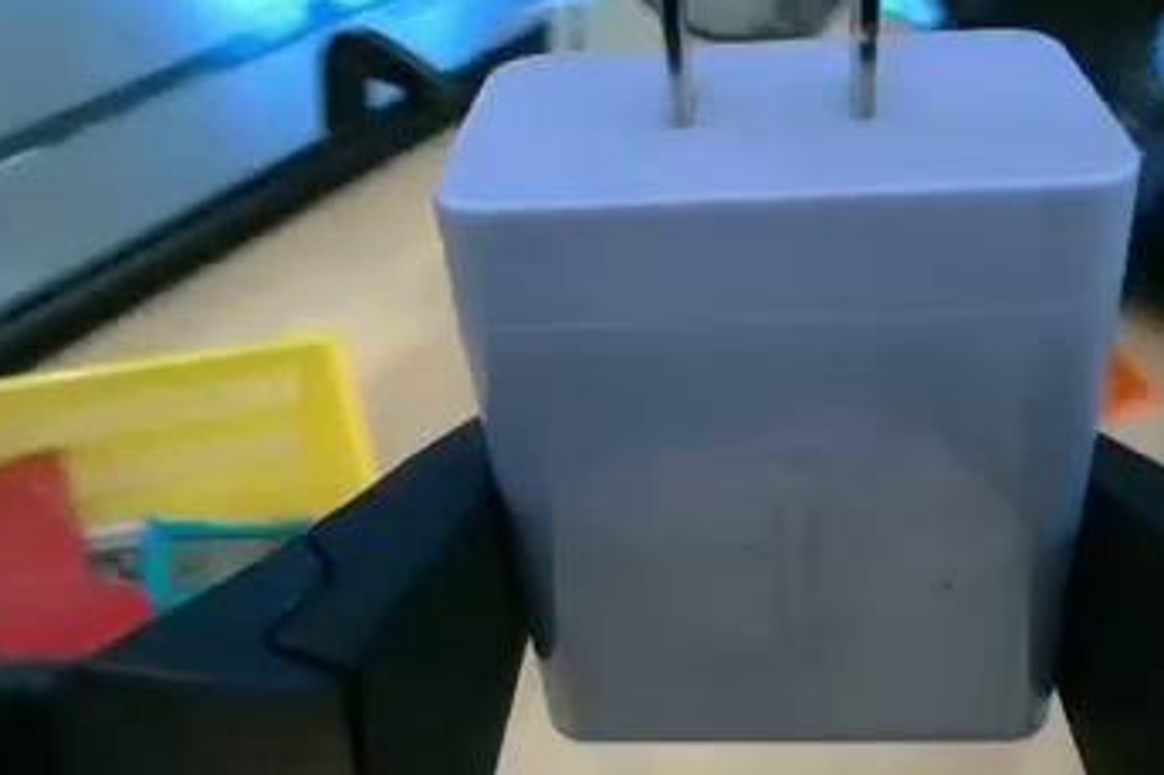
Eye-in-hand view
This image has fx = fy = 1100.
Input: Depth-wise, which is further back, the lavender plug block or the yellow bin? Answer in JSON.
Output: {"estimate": "yellow bin"}
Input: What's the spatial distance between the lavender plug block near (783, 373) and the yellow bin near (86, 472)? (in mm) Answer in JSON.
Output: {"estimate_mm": 367}
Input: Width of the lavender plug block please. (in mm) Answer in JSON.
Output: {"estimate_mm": 44}
